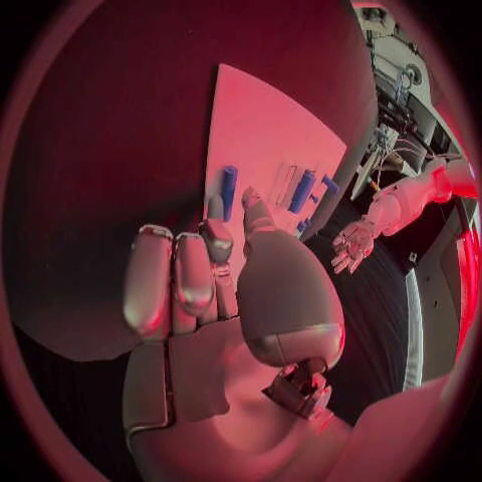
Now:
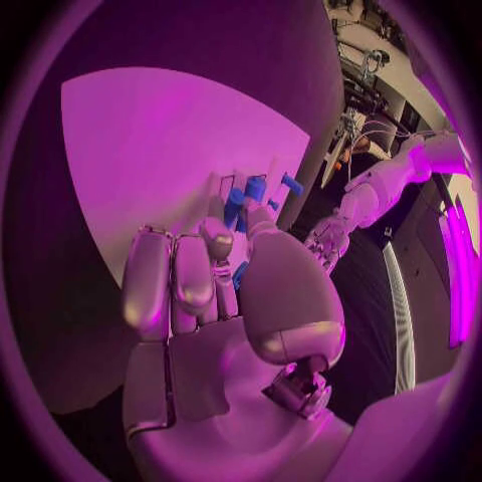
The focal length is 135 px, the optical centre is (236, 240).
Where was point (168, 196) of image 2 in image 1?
[257, 166]
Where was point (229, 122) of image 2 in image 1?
[298, 127]
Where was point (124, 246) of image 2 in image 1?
[220, 192]
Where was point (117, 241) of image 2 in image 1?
[218, 186]
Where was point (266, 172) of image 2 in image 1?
[312, 169]
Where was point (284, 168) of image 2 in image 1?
[324, 170]
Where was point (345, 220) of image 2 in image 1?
[371, 225]
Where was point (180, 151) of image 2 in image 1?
[270, 139]
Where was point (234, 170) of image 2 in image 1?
[294, 162]
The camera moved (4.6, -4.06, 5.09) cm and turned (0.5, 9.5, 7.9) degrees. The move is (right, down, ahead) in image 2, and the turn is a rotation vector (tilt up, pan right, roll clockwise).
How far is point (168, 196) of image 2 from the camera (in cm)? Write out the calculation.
Same point in image 1: (257, 166)
Lens distortion: too large to triangulate
Estimated depth ≈ 10.2 cm
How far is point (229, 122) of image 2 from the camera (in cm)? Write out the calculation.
Same point in image 1: (298, 127)
Lens distortion: too large to triangulate
Estimated depth ≈ 10.6 cm
